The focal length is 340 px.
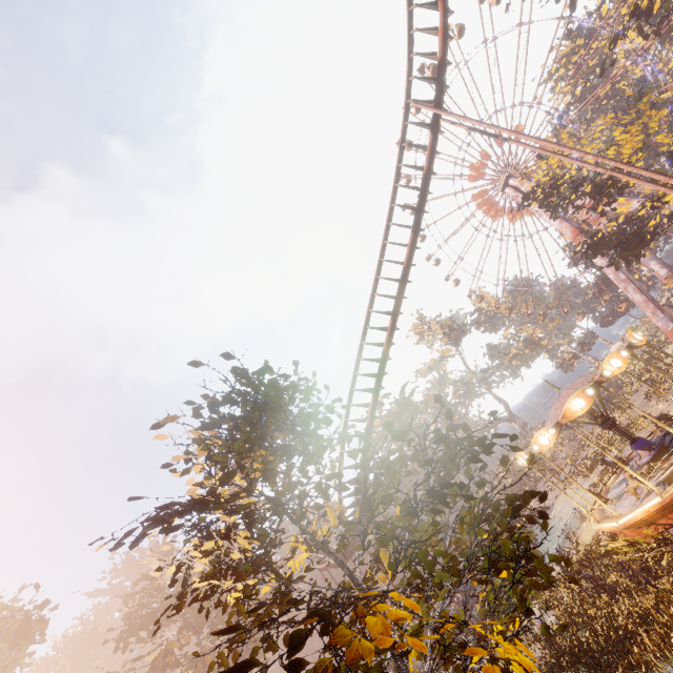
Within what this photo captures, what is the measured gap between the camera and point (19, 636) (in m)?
17.4

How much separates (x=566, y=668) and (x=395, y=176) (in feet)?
61.4

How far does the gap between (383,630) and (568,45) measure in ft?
271

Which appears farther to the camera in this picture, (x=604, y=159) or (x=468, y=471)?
(x=604, y=159)

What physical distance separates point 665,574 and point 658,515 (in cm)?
187

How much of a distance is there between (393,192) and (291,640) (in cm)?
1693

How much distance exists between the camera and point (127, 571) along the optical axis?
70688 millimetres

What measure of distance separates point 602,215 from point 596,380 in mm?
19825

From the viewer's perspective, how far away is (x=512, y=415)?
62.4 m

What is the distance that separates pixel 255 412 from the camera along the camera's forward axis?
4.96 meters

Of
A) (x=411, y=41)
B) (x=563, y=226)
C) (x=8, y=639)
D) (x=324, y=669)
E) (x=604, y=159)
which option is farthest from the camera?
(x=563, y=226)

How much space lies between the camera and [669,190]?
37.1 ft

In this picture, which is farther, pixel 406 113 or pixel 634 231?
pixel 634 231

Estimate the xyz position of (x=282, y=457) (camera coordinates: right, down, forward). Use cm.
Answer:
(-77, 173, 478)

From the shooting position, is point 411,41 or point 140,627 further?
point 140,627

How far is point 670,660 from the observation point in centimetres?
611

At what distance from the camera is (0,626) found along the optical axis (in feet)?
52.6

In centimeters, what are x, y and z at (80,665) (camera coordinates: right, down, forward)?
(-3600, 4620, 4731)

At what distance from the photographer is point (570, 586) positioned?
15.5 meters

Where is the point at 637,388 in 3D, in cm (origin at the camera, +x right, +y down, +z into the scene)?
(3321, 574, 3709)

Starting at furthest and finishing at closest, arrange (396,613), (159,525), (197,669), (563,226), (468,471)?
(563,226)
(197,669)
(468,471)
(159,525)
(396,613)

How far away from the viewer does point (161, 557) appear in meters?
36.4

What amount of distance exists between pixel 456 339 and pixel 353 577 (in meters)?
69.5
